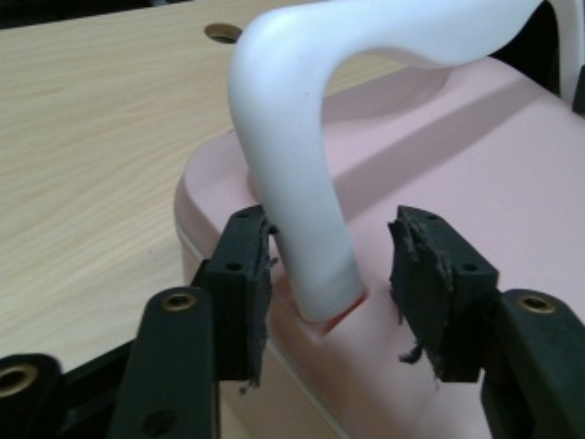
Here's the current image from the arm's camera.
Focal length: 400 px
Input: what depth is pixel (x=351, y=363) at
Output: Its depth is about 8.7 cm.
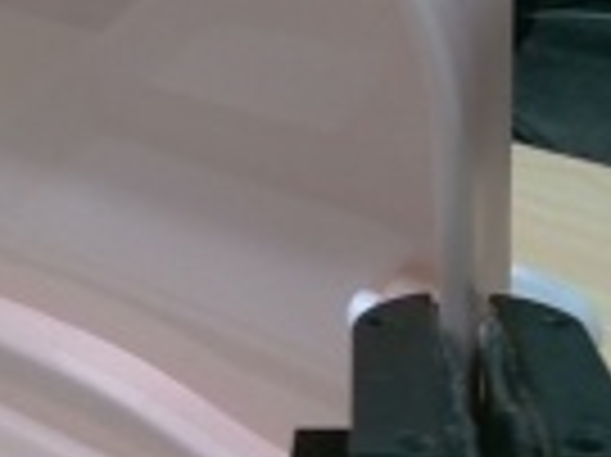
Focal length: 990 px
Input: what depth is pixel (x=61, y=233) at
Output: Its depth is about 19.1 cm.
